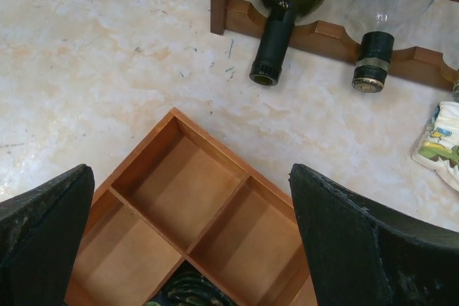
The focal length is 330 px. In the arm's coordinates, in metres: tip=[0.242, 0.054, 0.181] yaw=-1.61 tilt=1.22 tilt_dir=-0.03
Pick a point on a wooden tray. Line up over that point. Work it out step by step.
Wooden tray: at (185, 207)
Spot straight below the gripper: (195, 210)
Offset right in the image ≈ -0.009 m
Offset up in the image ≈ 0.003 m
Image right, in the arm's axes = (cos(yaw), sin(yaw)) = (cos(-1.61), sin(-1.61)) = (-0.039, -0.999)
Image up, in the arm's axes = (-sin(yaw), cos(yaw)) = (0.999, -0.039)
Move = offset right × image right + offset up × image up = -0.009 × (-0.039, -0.999) + 0.003 × (0.999, -0.039) = (0.003, 0.009) m
Goal = tip + move = (0.242, 0.054) + (0.003, 0.009) = (0.245, 0.063) m
Distance to move = √(0.003² + 0.009²) = 0.009 m
Already lined up (within 0.02 m)? 0.009 < 0.02, so yes
